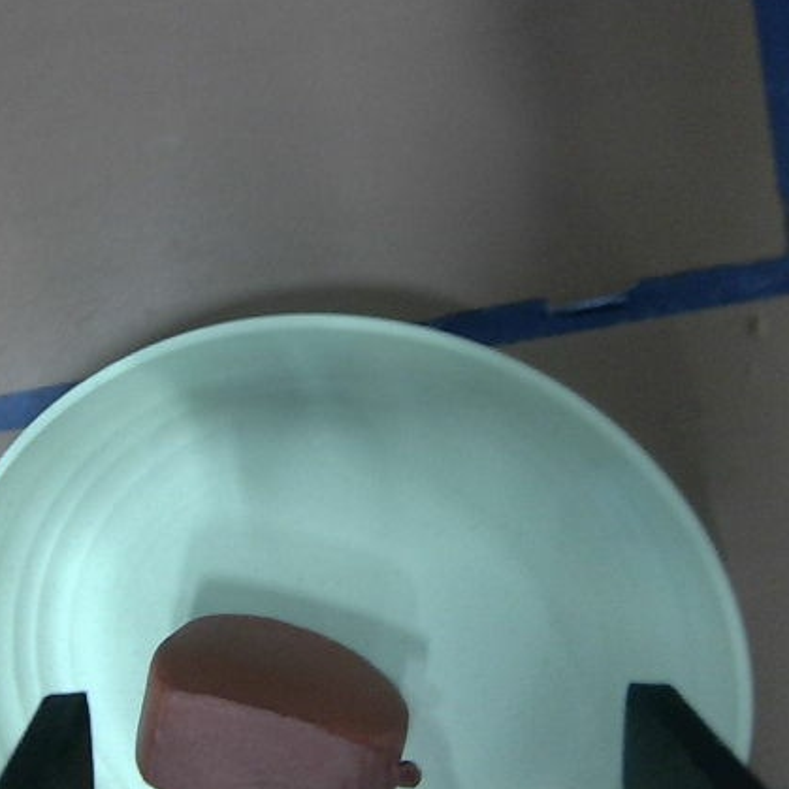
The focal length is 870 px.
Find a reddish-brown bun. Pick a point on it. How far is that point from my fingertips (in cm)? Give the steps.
Where the fingertips would meet: pixel (351, 713), depth ≈ 16.0 cm
Reddish-brown bun: pixel (273, 725), depth ≈ 18.9 cm
Ahead = object depth - fingertip depth = 18.9 - 16.0 = 2.9 cm
Right of the fingertips ≈ -1.5 cm
Down from the fingertips ≈ 1.3 cm
Total distance = √(ahead² + right² + down²) = √(2.9² + (-1.5)² + 1.3²) = 3.5 cm
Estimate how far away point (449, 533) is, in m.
0.222
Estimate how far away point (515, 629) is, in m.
0.224
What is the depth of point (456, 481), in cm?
21.7
